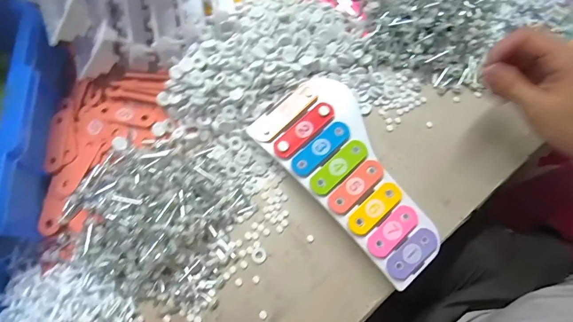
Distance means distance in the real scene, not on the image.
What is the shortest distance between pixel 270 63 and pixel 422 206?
233 millimetres

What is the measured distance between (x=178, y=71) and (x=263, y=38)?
10.1 cm

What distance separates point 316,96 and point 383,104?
89 millimetres

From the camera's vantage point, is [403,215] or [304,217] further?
[304,217]

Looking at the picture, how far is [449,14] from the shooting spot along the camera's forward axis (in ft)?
1.363

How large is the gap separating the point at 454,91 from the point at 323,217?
0.227 meters

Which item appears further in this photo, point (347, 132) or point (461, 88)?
point (461, 88)

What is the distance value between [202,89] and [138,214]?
14.5 centimetres

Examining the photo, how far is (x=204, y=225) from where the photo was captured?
372 millimetres

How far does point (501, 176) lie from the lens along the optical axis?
0.399 metres

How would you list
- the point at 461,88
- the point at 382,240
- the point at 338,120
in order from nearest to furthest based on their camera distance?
the point at 382,240 < the point at 338,120 < the point at 461,88

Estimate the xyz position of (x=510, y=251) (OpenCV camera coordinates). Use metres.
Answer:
(0.276, 0.112, 0.437)

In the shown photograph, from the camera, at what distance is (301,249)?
0.381 metres

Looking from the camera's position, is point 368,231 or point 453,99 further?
point 453,99

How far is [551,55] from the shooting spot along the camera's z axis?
31.0 cm

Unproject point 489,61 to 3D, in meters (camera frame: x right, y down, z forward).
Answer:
(0.189, -0.093, 0.330)

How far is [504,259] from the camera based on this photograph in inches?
17.18

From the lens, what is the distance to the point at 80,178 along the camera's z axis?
0.381 meters

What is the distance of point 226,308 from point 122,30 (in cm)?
32.6

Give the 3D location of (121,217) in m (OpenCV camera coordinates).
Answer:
(-0.159, 0.055, 0.342)

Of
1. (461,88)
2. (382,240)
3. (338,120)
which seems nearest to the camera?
(382,240)

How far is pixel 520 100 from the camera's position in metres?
0.330

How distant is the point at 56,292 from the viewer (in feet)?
1.122
